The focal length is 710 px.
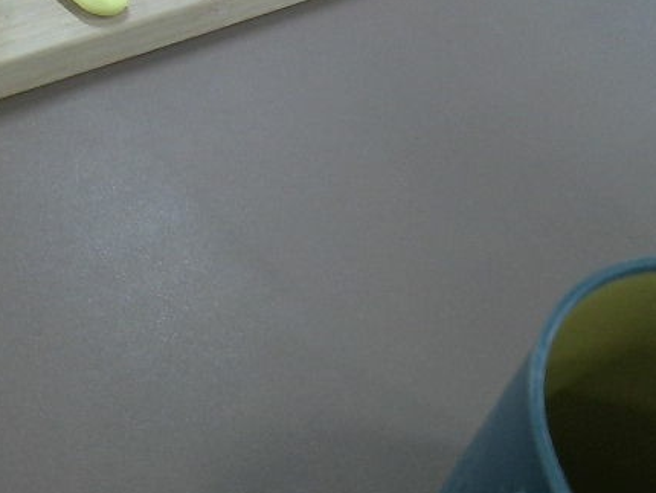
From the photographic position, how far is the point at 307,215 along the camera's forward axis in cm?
27.3

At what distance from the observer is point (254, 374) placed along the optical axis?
0.737 ft

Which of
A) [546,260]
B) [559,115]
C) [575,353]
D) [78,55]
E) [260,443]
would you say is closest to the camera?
[575,353]

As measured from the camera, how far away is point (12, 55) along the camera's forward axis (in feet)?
0.93

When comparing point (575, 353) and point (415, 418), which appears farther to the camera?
point (415, 418)

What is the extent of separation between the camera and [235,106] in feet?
1.01

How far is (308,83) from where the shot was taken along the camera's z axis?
1.072 feet

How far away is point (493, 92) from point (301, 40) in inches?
3.73

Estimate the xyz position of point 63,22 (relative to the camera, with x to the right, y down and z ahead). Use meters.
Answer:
(-0.111, -0.094, 0.301)

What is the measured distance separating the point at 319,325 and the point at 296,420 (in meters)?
0.04

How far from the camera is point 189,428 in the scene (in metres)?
0.21

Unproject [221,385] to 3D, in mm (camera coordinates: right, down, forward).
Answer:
(-33, 44, 221)

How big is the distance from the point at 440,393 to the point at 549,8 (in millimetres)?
262

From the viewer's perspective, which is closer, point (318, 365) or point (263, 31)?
point (318, 365)

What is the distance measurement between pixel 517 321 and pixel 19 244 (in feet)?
0.58

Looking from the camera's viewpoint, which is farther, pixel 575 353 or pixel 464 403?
pixel 464 403

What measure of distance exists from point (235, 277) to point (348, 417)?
2.55 inches

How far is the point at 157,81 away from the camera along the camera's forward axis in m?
0.31

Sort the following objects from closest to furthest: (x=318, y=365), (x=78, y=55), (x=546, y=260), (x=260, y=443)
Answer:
(x=260, y=443), (x=318, y=365), (x=546, y=260), (x=78, y=55)

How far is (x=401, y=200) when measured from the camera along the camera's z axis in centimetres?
28.7

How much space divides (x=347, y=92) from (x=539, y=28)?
12.8cm

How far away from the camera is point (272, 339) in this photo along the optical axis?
0.23 m

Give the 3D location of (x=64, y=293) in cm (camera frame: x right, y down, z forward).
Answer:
(-8.8, 1.6, 23.3)
